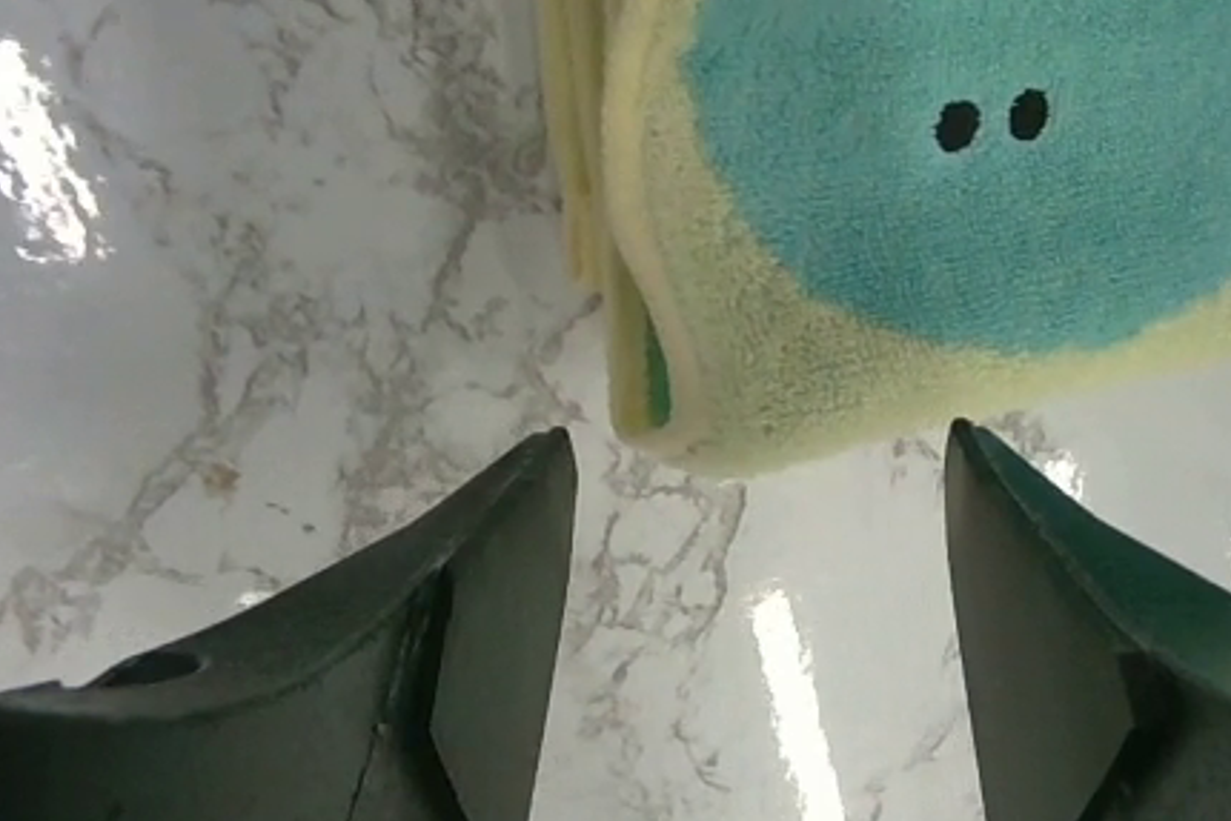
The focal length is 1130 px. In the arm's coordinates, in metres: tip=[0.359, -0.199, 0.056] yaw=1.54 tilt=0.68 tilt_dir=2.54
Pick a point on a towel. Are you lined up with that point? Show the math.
Towel: pixel (1052, 10)
Spot straight below the gripper: (711, 413)
Gap right in the image ≈ 0.062 m
Gap up in the image ≈ 0.055 m
Image right, in the arm's axes = (cos(yaw), sin(yaw)) = (cos(1.54), sin(1.54)) = (0.031, 1.000)
Image up, in the arm's axes = (-sin(yaw), cos(yaw)) = (-1.000, 0.031)
Move = gap right × image right + gap up × image up = 0.062 × (0.031, 1.000) + 0.055 × (-1.000, 0.031) = (-0.053, 0.064) m
Goal = tip + move = (0.359, -0.199) + (-0.053, 0.064) = (0.306, -0.135) m
Distance to move = √((-0.053)² + 0.064²) = 0.083 m
Lined up (within 0.02 m)? 0.083 ≥ 0.02, so no
